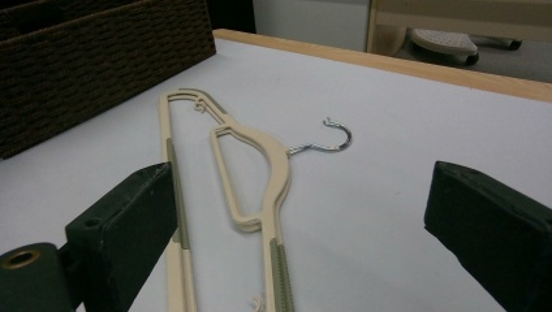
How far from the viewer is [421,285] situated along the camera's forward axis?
0.632ft

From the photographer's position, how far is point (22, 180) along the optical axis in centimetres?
32.6

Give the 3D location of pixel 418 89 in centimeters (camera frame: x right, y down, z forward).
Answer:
(19.2, -9.0, 37.8)

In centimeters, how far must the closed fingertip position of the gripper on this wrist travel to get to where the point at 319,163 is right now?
18.6

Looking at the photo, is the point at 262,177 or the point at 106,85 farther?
the point at 106,85

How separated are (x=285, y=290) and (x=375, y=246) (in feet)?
0.25

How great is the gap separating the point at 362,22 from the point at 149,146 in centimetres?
137.3

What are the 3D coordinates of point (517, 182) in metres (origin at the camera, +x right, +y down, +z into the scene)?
(0.214, 0.024, 0.248)

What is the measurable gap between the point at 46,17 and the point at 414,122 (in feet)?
2.21

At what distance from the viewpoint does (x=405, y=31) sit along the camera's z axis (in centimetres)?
184.5

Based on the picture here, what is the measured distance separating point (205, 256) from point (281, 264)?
0.209 ft

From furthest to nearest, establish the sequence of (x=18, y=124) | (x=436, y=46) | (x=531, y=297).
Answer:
1. (x=436, y=46)
2. (x=18, y=124)
3. (x=531, y=297)

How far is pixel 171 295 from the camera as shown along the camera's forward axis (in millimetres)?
205

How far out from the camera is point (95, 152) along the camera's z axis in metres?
0.35

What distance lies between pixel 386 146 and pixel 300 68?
225 millimetres

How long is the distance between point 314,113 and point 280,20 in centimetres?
150.9

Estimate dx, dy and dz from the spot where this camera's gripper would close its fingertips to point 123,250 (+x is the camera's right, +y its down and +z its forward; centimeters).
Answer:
(-4.5, 1.6, -4.6)

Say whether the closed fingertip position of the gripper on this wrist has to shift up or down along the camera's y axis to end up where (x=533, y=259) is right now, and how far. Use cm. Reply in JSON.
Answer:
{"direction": "down", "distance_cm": 1.7}

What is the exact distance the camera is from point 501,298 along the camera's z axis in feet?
0.23

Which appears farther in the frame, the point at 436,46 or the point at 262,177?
the point at 436,46

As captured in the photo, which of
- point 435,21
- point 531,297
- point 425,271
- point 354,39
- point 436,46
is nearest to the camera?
point 531,297

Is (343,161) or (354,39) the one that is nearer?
(343,161)

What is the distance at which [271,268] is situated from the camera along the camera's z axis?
0.686 ft

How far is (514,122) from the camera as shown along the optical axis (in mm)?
307

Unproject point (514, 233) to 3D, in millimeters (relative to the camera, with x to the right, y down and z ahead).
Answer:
(57, 18, 66)

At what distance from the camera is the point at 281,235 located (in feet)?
0.77

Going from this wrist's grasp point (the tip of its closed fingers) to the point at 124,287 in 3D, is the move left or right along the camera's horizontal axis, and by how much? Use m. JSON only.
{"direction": "left", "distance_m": 0.045}
